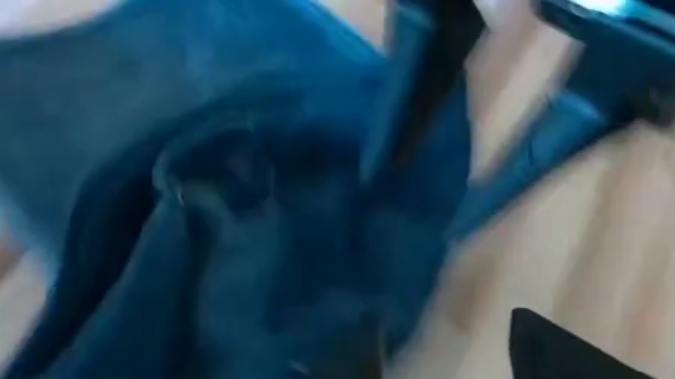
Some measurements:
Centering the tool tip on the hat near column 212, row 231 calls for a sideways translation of 10 centimetres left.
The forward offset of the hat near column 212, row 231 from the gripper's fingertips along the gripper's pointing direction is 10 centimetres.
